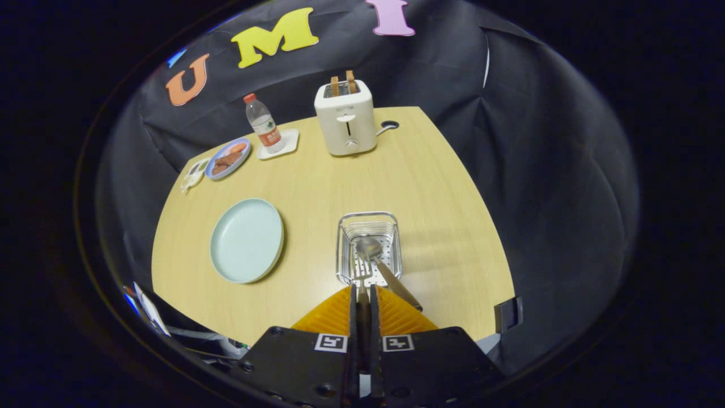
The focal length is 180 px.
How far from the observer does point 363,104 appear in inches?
12.28

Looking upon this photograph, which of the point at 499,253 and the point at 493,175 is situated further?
the point at 493,175

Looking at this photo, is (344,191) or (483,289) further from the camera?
(344,191)

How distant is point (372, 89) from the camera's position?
0.582 metres

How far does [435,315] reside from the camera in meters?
0.224

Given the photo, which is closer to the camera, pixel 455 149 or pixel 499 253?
pixel 499 253

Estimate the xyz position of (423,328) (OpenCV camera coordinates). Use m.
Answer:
(0.030, 0.075, 0.074)

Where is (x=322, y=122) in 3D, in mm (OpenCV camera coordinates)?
(-98, -214, 345)

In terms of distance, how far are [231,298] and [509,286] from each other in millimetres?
551

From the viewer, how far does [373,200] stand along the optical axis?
1.198 ft

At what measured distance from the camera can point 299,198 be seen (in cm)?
38.4

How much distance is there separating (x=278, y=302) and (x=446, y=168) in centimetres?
48.6

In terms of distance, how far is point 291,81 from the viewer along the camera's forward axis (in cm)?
48.8

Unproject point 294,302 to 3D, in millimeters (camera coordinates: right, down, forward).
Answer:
(-126, 187, 256)

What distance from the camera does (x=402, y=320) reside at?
3.33 inches

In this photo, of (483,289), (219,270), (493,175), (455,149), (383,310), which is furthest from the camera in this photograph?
(455,149)

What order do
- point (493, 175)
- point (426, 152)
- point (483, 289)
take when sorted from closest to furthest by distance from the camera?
point (483, 289), point (426, 152), point (493, 175)

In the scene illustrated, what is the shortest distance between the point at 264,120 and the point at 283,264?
16.53 inches

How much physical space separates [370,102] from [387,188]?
0.705 ft

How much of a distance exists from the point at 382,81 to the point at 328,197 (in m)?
0.589

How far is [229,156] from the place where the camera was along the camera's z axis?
0.474 metres

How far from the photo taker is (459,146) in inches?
30.62

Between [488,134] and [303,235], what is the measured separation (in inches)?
31.74
